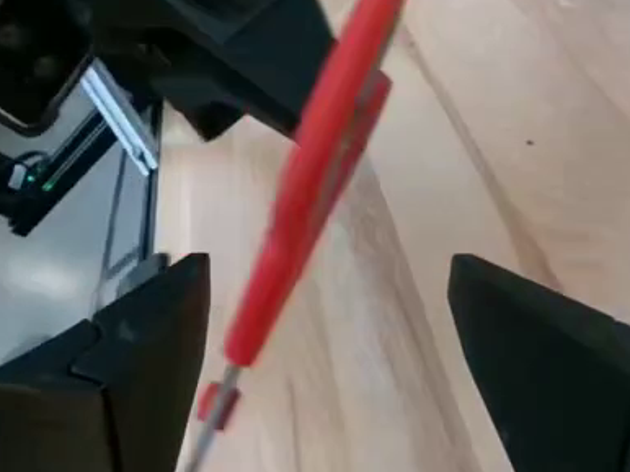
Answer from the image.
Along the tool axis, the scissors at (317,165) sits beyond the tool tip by 0.010 m.
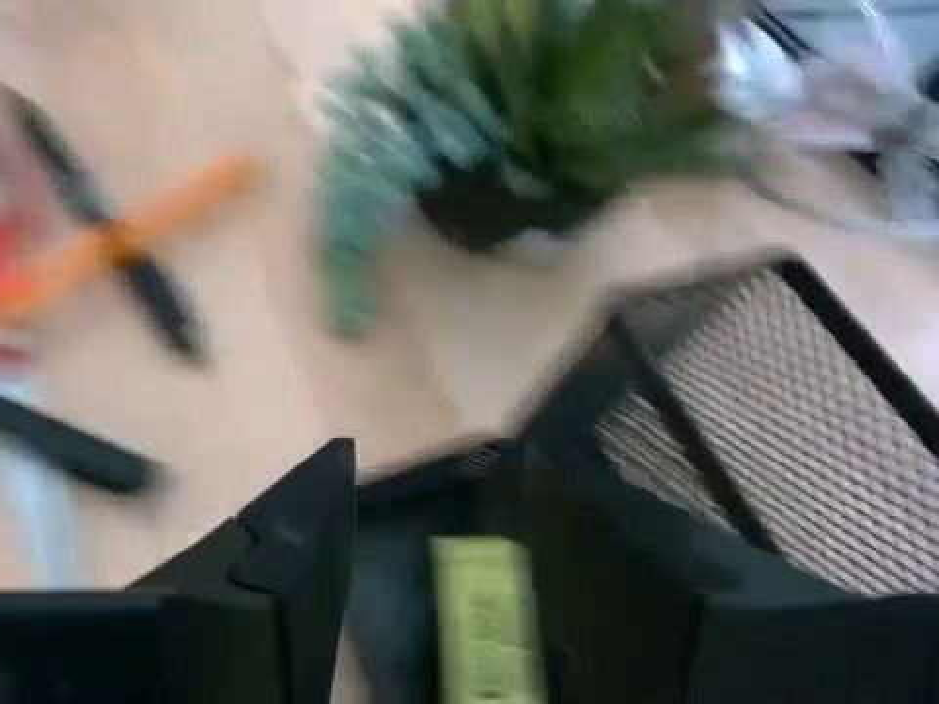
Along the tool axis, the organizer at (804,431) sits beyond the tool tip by 0.024 m.
